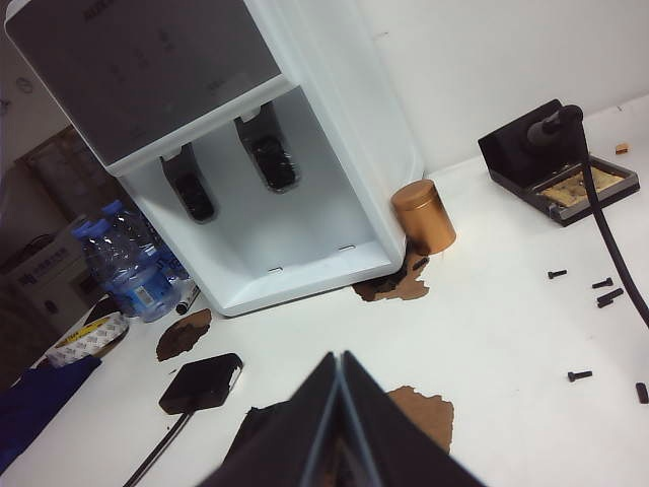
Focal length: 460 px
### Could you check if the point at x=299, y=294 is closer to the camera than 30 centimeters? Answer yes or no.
No.

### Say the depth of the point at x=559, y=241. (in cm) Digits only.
38

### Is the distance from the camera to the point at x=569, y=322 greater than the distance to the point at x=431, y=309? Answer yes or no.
No.

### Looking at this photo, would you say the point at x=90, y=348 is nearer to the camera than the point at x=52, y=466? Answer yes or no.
No.

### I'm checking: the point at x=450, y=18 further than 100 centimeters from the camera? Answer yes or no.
No.

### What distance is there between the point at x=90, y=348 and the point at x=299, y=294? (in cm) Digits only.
35

